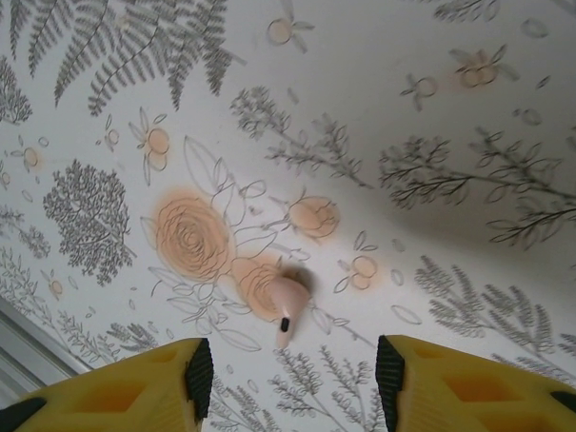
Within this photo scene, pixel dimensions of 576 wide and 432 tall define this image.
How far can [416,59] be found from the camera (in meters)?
0.112

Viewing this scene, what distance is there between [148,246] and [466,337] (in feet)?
0.449

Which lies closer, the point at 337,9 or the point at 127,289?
the point at 337,9

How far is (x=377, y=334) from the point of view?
142mm

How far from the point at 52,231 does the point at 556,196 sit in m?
0.221

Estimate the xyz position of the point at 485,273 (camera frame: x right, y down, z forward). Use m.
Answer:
(0.065, 0.019, 0.121)

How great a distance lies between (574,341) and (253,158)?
0.123m

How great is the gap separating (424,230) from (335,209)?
3.1 cm

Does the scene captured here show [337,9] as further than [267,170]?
No

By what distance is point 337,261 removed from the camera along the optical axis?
0.458ft

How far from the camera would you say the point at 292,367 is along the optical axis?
161 mm

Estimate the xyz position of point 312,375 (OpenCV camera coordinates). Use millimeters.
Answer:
(10, 68, 158)

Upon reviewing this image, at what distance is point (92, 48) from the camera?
0.154 metres

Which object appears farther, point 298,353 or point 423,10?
point 298,353

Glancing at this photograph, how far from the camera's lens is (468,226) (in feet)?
0.392

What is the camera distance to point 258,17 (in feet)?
0.414

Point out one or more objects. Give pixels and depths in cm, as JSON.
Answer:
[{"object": "pink earbud", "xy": [288, 303], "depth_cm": 13.9}]

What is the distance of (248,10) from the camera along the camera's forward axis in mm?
127
